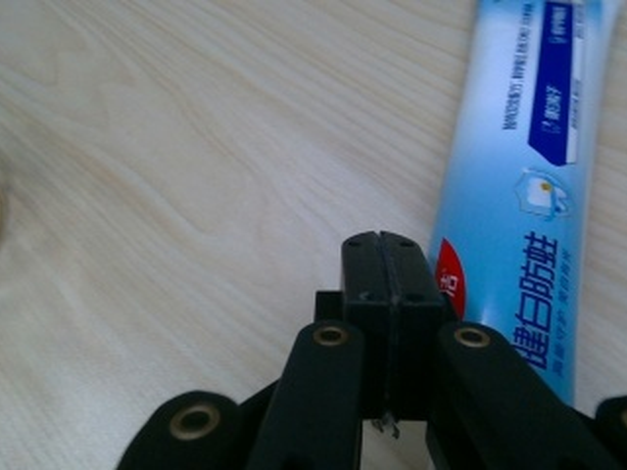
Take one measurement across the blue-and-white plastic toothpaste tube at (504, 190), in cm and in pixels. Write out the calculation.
Physical span: about 4.0 cm
Endpoints: (445, 183), (585, 200)
Span in pixels = sqrt((585 - 445)^2 + (200 - 183)^2) = 141 px
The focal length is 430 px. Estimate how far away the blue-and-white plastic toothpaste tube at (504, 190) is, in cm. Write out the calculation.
Depth = focal length * physical span / span in pixels = 430 * 4.0 / 141 = 12.2 cm
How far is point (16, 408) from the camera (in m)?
0.124
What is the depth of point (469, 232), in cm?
12.2
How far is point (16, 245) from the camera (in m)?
0.150
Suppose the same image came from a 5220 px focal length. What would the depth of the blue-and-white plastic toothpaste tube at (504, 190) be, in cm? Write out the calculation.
Depth = focal length * physical span / span in pixels = 5220 * 4.0 / 141 = 148.1 cm
